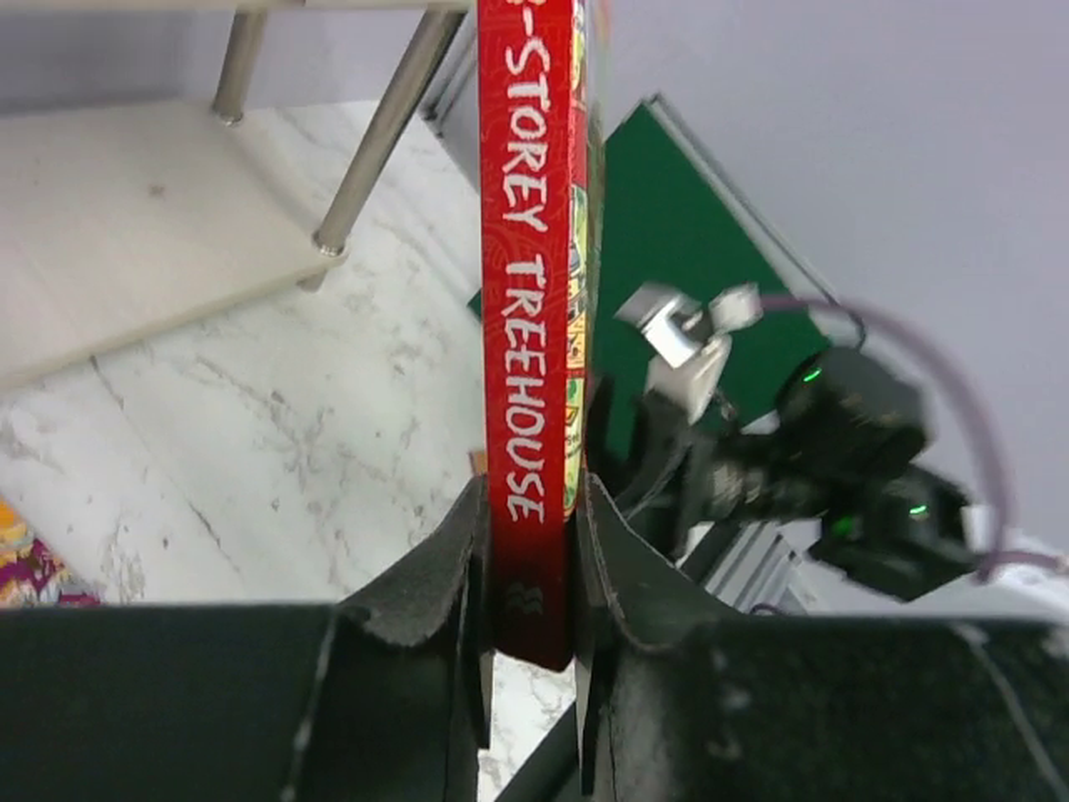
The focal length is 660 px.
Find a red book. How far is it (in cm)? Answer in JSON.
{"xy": [537, 42], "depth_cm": 9.1}
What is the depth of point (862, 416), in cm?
33.1
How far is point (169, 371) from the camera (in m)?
0.54
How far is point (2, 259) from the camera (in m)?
0.45
